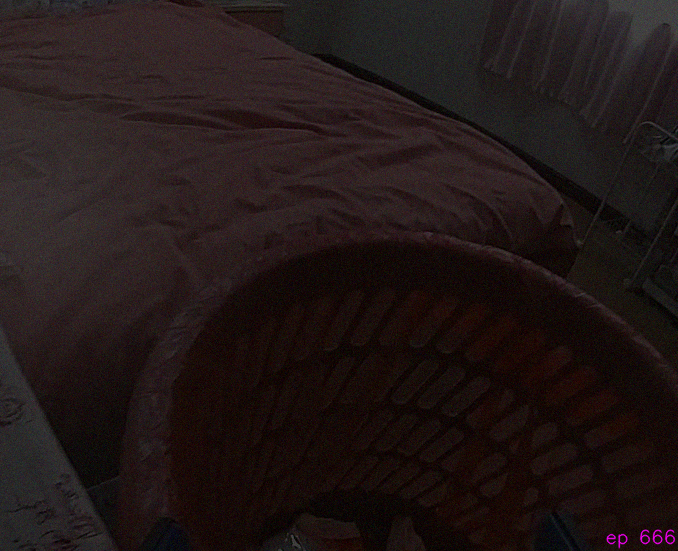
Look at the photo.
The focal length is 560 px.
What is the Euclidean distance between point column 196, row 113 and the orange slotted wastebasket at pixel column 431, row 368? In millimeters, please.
approx 887 mm
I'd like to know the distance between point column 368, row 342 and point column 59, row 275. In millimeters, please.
approx 421 mm
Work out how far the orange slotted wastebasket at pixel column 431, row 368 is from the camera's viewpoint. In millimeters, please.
Approximately 352 mm.
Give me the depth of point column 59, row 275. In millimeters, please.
Close to 586 mm.
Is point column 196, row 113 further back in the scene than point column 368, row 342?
yep
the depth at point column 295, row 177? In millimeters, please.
Estimated at 867 mm.
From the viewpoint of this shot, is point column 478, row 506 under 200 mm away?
nope
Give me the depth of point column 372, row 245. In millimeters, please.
About 301 mm.
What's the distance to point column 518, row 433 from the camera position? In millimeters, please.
The camera is 342 mm from point column 518, row 433.
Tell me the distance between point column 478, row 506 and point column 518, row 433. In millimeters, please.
Around 75 mm.
